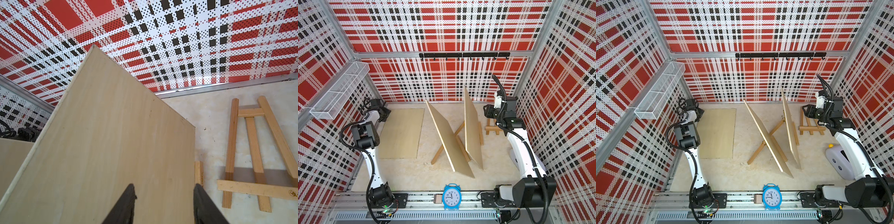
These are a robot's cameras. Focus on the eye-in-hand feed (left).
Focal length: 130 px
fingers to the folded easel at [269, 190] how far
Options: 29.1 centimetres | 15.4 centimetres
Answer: 29.1 centimetres
